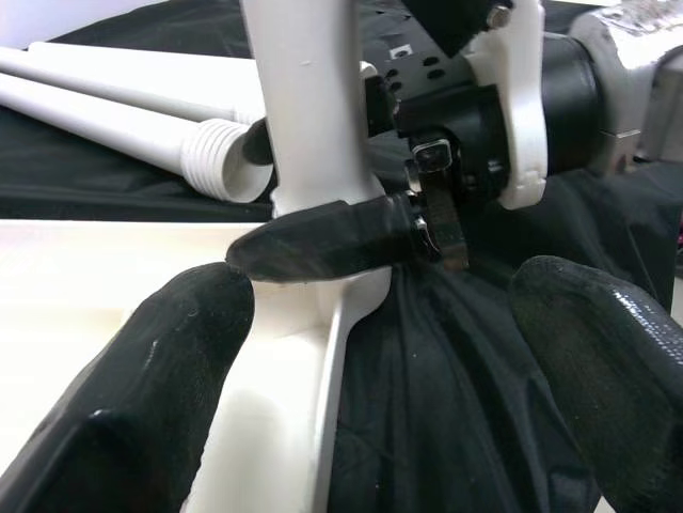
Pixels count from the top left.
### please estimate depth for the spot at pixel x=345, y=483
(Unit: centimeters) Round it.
15 cm

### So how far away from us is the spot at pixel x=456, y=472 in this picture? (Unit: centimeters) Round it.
15 cm

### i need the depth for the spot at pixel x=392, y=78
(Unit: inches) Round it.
6 in

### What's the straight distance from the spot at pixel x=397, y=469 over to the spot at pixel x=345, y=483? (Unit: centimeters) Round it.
2 cm

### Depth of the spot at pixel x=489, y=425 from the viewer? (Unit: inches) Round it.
6 in

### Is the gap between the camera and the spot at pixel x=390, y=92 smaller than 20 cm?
yes

